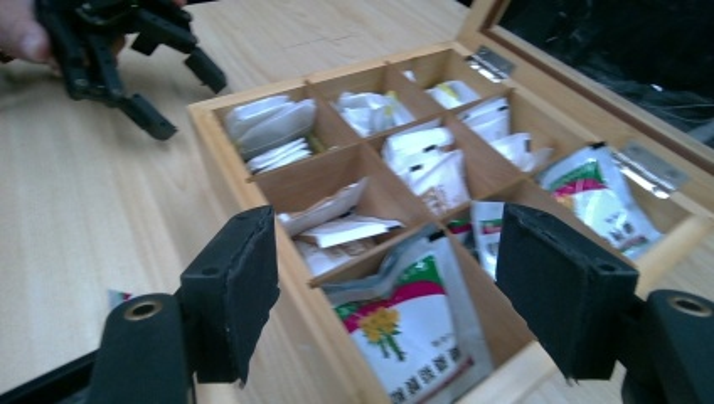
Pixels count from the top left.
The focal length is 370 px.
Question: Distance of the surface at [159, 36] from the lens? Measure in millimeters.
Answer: Roughly 309 mm.

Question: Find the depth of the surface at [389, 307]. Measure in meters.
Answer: Roughly 0.168 m.

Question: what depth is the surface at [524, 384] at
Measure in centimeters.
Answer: Roughly 13.9 cm.

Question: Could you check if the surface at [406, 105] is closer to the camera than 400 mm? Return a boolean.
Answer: True

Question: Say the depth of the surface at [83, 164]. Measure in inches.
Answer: Roughly 11.3 in.

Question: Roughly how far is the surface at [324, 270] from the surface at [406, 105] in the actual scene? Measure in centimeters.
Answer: Roughly 14.5 cm.

